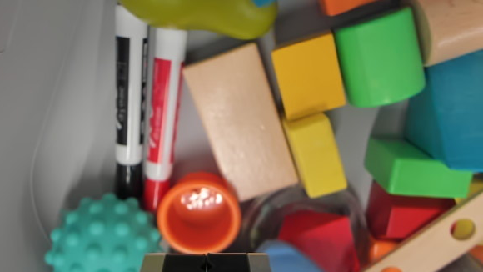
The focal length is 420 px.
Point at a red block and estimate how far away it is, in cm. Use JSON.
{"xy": [322, 236], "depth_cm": 25.5}
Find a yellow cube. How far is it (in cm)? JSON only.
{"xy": [306, 65], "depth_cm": 22.9}
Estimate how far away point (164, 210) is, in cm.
25.6
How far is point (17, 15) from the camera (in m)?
0.178
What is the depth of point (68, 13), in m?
0.220
